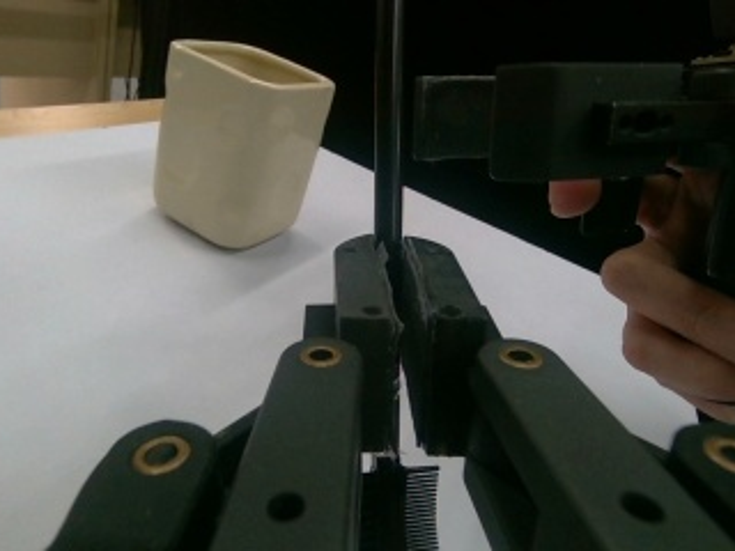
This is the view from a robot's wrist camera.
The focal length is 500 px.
> how far away is the thin black comb located at (387, 113) from the spot at pixel (352, 350)
2.2 inches
> how far away is the spot at pixel (579, 207) from the spot at pixel (56, 350)
8.5 inches
> how far away is the spot at pixel (331, 210) from the spot at pixel (152, 92)
50.7 inches
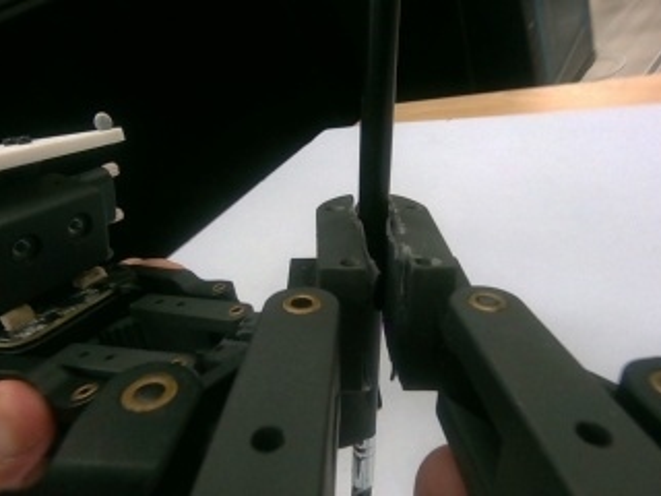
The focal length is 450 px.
> how far away is the thin black pen located at (374, 125) from the spot at pixel (277, 331)
1.9 inches
> how far away is the spot at pixel (579, 23) from the spot at pixel (604, 228)
76.3 inches
> how far away is the spot at pixel (597, 63) from the spot at pixel (647, 298)
88.8 inches
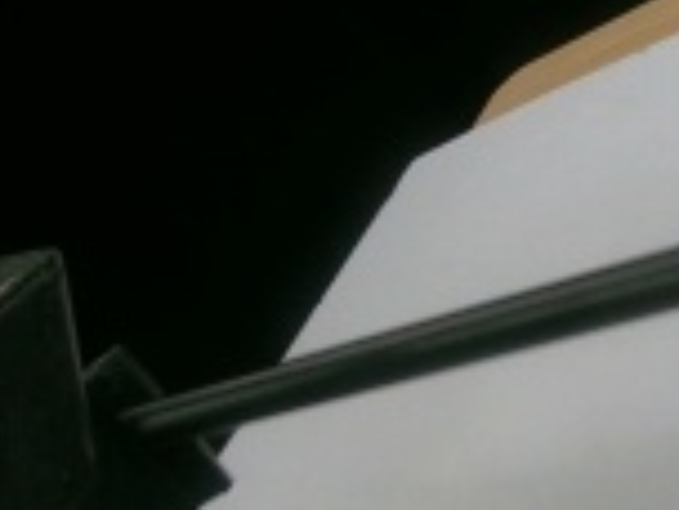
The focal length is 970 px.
> how far away is the brush shaft located at (578, 301) from the spot at pixel (672, 395)
8.3 inches
> how far away is the spot at pixel (475, 266) from the spot at pixel (252, 467)
6.1 inches
> how far away is the spot at pixel (502, 440) from the spot at pixel (413, 454)
2.1 inches
